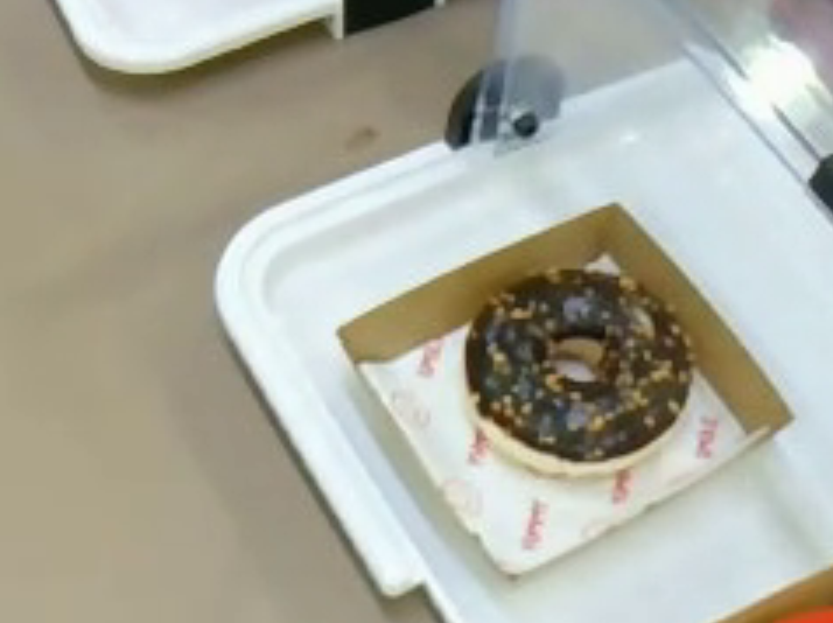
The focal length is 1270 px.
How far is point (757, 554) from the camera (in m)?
0.513
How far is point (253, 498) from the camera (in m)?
0.494
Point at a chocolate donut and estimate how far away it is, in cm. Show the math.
Location: (579, 358)
Edge pixels: (467, 372), (691, 372)
Size in pixels = 691 - 467 = 224 px
Real size ≈ 9.0 cm
Depth = focal length × real size / size in pixels = 1270 × 9.0 / 224 = 51.0 cm
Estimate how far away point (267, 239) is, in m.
0.519
